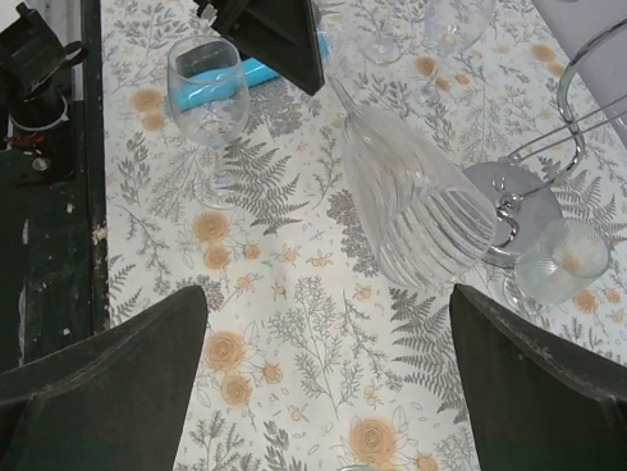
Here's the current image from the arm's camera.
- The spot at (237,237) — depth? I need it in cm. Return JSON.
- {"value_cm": 57.8}
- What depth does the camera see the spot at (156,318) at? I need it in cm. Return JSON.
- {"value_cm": 11.5}
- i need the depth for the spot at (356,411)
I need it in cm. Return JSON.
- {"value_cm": 49.3}
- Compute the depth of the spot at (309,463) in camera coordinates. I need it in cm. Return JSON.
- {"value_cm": 46.7}
